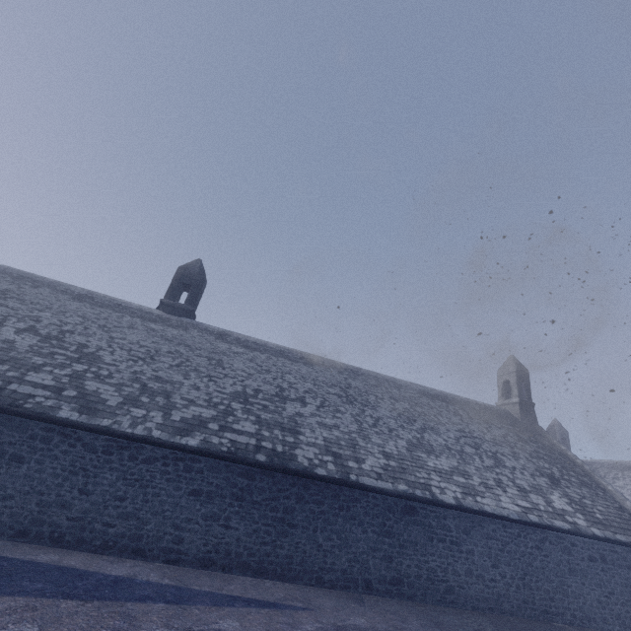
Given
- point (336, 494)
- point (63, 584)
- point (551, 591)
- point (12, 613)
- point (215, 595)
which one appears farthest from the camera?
point (551, 591)

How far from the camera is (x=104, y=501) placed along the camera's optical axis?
8.57 meters

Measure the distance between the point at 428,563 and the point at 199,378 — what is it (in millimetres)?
10455

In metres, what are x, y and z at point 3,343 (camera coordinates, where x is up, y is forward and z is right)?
(-0.96, 10.80, -10.68)

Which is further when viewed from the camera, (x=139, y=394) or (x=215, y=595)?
(x=139, y=394)

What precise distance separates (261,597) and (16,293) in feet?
52.1

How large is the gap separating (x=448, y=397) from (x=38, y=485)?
19464 mm

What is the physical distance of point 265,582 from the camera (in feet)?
28.6

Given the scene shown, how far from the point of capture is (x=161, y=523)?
28.7ft

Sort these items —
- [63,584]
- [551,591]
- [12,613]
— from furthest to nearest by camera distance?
[551,591]
[63,584]
[12,613]

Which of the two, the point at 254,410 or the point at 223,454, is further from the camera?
the point at 254,410

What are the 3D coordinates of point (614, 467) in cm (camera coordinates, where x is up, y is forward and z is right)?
(-1349, 2794, 2650)

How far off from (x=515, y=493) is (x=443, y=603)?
17.7 ft

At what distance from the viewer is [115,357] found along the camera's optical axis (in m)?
12.4

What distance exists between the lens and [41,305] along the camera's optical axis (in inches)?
552

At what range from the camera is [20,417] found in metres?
8.77

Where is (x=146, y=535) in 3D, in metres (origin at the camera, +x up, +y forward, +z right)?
(-5.97, 8.55, -4.58)

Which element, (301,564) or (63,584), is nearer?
(63,584)

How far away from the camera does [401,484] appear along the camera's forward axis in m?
11.1

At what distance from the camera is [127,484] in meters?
8.85

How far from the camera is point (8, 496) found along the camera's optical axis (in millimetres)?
8070

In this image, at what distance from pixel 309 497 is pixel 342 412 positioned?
4537 millimetres

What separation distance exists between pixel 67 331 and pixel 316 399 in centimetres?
1075
